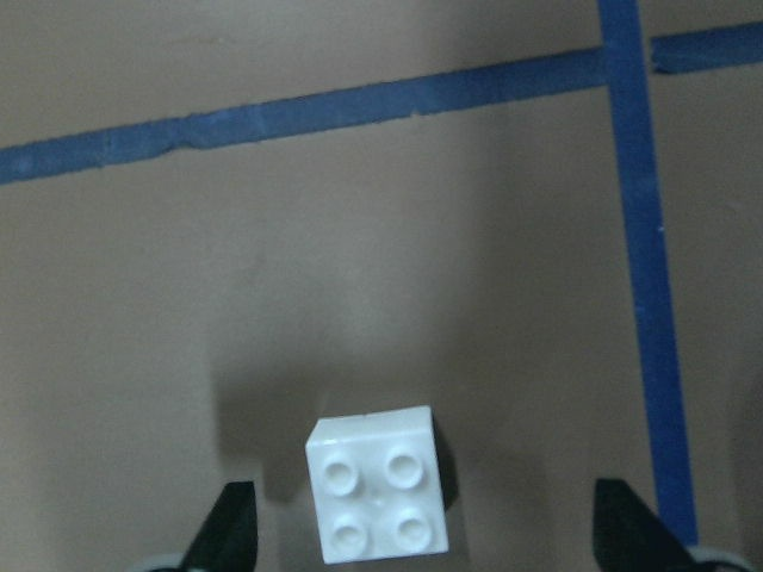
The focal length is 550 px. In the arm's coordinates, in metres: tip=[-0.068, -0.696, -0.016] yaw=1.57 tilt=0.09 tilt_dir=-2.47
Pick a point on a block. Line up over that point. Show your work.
Block: pixel (374, 476)
Going straight down, the gripper lands at: (427, 486)
Gap right in the image ≈ -0.013 m
Gap up in the image ≈ 0.010 m
Image right, in the arm's axes = (cos(yaw), sin(yaw)) = (cos(1.57), sin(1.57)) = (0.001, 1.000)
Image up, in the arm's axes = (-sin(yaw), cos(yaw)) = (-1.000, 0.001)
Move = gap right · image right + gap up · image up = -0.013 · (0.001, 1.000) + 0.010 · (-1.000, 0.001) = (-0.010, -0.013) m
Target = tip + move = (-0.068, -0.696) + (-0.010, -0.013) = (-0.078, -0.709) m
Distance to move = √((-0.010)² + (-0.013)²) = 0.016 m
Already lined up (within 0.02 m)? 0.016 < 0.02, so yes
